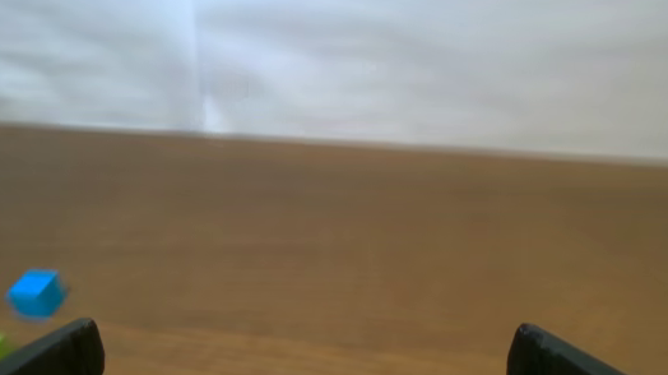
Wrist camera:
After a pan to centre the blue plastic cube located at (37, 294) that goes twice as far as needed, on which side of centre does the blue plastic cube located at (37, 294) end up, right or left?
a. right b. left
a.
Seen from the wrist camera, if the blue plastic cube located at (37, 294) were carried over to a box held by the gripper, which way would the blue plastic cube located at (37, 294) move, left or right?
a. left b. right
b.
